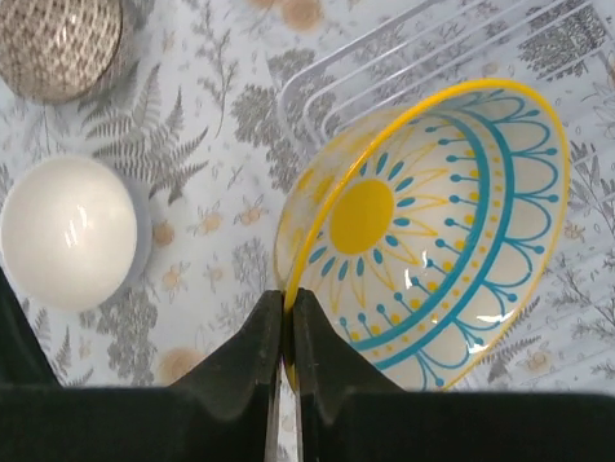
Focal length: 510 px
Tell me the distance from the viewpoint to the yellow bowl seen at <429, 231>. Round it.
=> 20 centimeters
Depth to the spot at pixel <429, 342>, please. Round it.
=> 20 centimeters
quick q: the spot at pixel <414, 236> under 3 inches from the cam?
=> No
